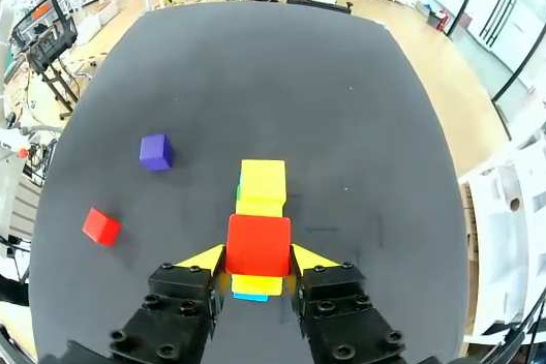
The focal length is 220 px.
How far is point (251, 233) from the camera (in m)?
0.097
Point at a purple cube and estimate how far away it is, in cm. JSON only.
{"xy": [156, 154], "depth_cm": 21.7}
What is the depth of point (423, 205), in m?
0.239
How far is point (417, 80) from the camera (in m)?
0.353
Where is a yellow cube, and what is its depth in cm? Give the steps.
Position in the image: (262, 176)
Opposite edges: (241, 181), (284, 182)
Size in the image = √((284 − 241)² + (182 − 181)²) = 43 px
True size ≈ 2.9 cm
Depth = focal length × true size ÷ size in the image = 220 × 2.9 ÷ 43 = 14.8 cm
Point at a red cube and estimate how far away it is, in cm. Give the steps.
Position in the image: (260, 238)
Opposite edges: (226, 243), (289, 248)
Size in the image = √((289 − 226)² + (248 − 243)²) = 63 px
True size ≈ 2.9 cm
Depth = focal length × true size ÷ size in the image = 220 × 2.9 ÷ 63 = 10.1 cm
